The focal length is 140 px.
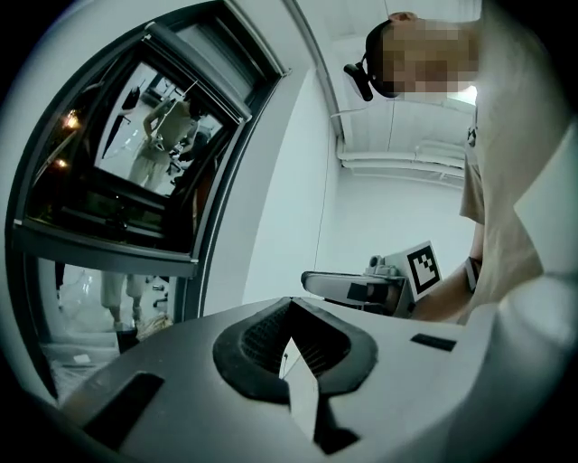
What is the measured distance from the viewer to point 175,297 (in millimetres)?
604

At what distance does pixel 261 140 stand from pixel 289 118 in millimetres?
174

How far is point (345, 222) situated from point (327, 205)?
2.095ft

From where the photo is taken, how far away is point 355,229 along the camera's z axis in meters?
1.75

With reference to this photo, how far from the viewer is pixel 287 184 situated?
60.7 centimetres

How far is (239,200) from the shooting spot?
560mm

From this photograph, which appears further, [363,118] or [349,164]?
[349,164]

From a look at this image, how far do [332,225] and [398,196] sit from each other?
1.06 meters

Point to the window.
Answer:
(135, 171)

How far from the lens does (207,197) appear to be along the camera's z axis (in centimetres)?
54.4

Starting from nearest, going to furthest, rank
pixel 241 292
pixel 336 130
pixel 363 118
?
1. pixel 241 292
2. pixel 363 118
3. pixel 336 130

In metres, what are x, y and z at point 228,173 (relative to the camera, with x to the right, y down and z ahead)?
(-0.300, -0.283, 0.598)

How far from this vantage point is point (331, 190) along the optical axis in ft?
4.86

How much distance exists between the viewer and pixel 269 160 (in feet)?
1.75

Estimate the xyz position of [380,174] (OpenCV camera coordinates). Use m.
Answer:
(1.307, -0.817, 1.676)

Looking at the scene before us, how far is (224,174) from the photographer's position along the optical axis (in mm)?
601

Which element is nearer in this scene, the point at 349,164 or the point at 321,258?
the point at 321,258

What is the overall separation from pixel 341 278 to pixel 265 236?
38.7cm
